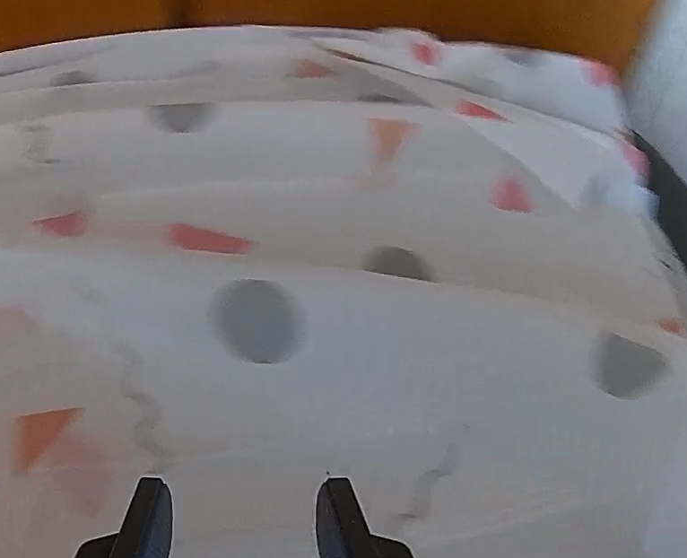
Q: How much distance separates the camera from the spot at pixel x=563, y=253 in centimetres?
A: 27.8
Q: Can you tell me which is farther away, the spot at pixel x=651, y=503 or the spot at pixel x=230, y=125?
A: spot at pixel x=230, y=125
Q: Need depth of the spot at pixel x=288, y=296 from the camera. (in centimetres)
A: 18.9
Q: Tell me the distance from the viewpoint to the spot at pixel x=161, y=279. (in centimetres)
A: 19.6
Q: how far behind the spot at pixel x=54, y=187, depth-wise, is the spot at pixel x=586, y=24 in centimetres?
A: 15.3
